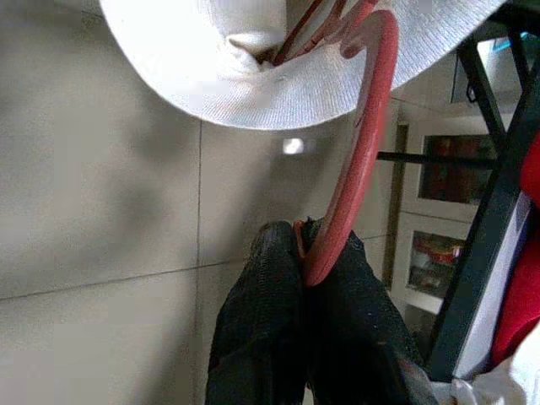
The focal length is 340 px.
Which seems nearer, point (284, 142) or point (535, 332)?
point (535, 332)

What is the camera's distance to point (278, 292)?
0.203ft

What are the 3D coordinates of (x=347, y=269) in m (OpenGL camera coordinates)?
(0.015, -0.014, -0.067)

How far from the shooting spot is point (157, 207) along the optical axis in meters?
0.758

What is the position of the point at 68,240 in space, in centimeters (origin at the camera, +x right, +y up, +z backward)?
(-39.6, -8.3, -65.9)

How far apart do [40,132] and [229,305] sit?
692 mm

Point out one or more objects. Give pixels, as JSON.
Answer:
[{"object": "red hanger", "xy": [360, 143]}]

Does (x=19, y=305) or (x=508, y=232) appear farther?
(x=19, y=305)

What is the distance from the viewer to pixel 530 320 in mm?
245

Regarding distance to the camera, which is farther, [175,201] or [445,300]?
[175,201]

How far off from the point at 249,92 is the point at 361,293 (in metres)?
0.163

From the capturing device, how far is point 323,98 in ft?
0.577

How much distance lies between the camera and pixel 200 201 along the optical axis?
822 millimetres

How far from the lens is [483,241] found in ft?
0.853

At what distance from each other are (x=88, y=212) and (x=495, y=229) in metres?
0.679

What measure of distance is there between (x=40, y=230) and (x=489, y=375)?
707mm

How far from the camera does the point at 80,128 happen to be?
0.643 metres

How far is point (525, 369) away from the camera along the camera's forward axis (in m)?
0.226
